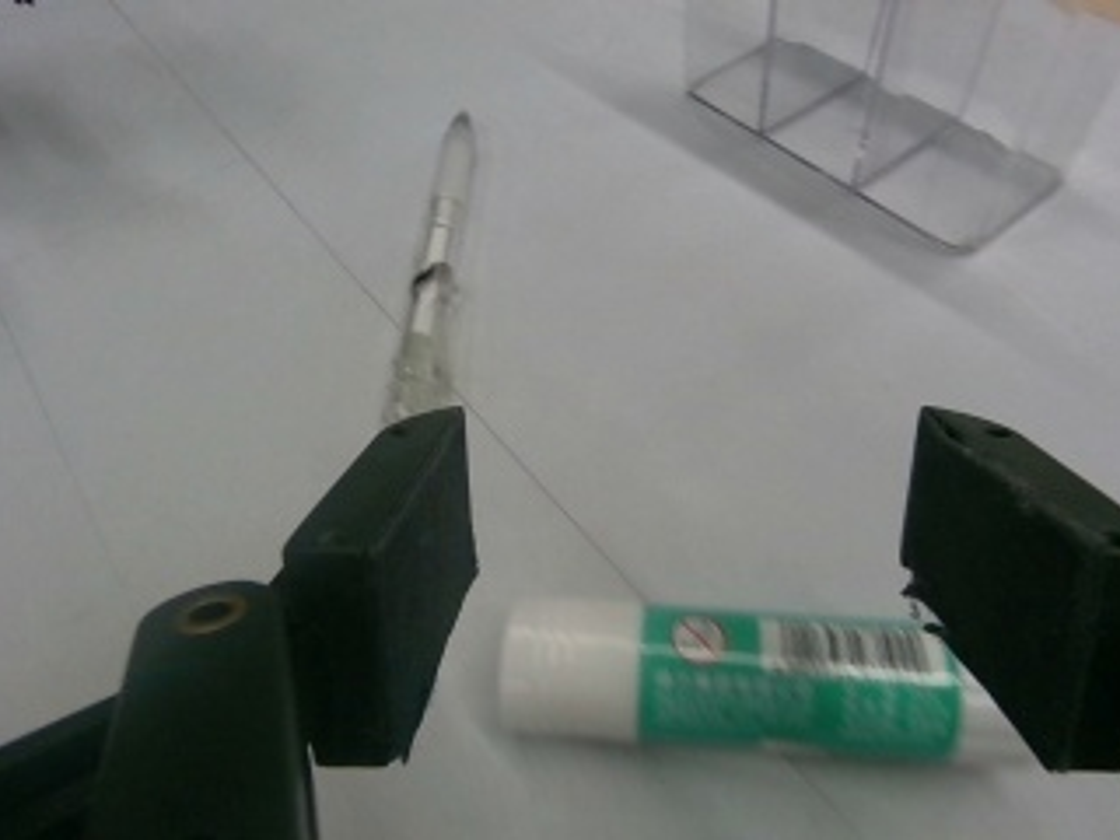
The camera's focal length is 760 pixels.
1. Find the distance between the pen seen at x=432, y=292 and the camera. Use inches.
The pen seen at x=432, y=292 sits about 8.8 inches away.
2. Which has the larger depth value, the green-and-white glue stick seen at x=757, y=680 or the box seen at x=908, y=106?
It would be the box.
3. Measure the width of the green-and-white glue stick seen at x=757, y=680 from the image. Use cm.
I'd estimate 2.3 centimetres.
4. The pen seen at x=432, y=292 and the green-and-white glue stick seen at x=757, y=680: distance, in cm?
They're about 14.5 centimetres apart.
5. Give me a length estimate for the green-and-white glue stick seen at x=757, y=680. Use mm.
I'd guess 85 millimetres.
